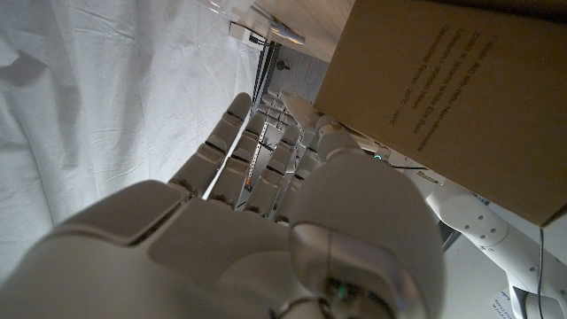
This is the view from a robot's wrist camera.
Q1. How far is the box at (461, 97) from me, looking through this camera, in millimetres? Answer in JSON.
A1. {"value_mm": 113}

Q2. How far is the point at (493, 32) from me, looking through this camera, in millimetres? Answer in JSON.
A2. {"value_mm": 103}

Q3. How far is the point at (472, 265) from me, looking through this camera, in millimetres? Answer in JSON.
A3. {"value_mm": 1478}

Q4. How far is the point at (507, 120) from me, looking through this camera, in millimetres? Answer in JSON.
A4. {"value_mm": 103}

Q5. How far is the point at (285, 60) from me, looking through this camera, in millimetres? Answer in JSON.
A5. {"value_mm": 2116}

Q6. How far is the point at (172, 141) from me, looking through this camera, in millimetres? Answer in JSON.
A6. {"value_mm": 756}

